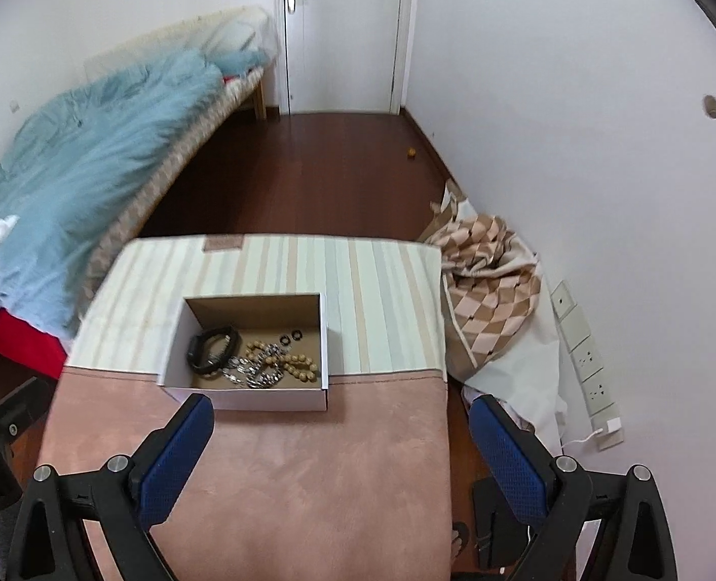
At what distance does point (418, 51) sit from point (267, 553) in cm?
240.8

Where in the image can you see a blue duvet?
(54, 167)

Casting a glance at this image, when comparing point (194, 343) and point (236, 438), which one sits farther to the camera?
point (194, 343)

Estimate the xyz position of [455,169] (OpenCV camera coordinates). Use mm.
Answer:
(477, -594, 1395)

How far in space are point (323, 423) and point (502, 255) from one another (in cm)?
73.0

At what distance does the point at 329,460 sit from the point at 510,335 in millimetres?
566

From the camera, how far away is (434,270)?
1.712ft

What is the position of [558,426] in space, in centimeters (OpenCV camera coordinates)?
(50.2, 32.5, 60.3)

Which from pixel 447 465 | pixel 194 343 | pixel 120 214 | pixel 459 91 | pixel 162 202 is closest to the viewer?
pixel 447 465

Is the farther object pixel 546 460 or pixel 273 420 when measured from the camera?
pixel 273 420

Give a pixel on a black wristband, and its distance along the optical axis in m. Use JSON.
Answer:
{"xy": [212, 351], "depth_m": 0.371}

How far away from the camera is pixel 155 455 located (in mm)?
64

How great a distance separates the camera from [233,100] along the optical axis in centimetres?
121.3

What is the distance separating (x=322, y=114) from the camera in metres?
2.099

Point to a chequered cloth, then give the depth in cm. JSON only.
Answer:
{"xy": [490, 288], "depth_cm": 79.2}

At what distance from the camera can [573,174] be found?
61.7 cm

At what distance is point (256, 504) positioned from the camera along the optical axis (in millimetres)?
261

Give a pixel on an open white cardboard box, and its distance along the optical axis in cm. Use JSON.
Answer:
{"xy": [242, 401], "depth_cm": 29.9}

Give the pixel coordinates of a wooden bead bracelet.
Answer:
(298, 362)

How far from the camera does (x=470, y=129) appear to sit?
116.5 cm

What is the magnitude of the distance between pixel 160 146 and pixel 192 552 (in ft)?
2.973

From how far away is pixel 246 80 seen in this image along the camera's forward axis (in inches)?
53.13
